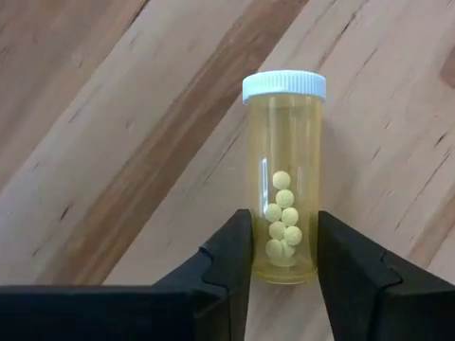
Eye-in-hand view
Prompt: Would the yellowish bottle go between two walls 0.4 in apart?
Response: no

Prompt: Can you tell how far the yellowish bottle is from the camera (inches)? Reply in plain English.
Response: About 4 in.

